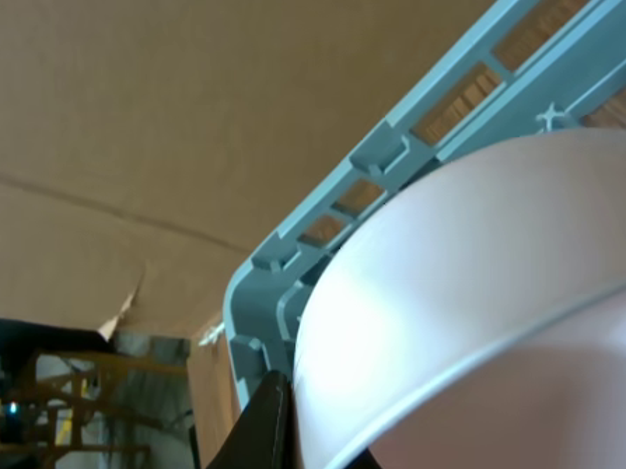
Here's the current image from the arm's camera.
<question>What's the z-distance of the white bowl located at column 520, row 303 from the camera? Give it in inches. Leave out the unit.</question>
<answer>2.6</answer>
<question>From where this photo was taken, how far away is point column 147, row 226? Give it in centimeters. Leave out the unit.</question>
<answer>34.5</answer>
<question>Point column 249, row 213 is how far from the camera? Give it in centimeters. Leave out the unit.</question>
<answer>37.1</answer>
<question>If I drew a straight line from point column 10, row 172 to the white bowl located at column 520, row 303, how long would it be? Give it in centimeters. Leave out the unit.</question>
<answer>30.8</answer>
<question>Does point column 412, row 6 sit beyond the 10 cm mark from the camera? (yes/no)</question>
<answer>Yes.</answer>
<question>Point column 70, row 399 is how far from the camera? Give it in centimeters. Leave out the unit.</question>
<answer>196.2</answer>
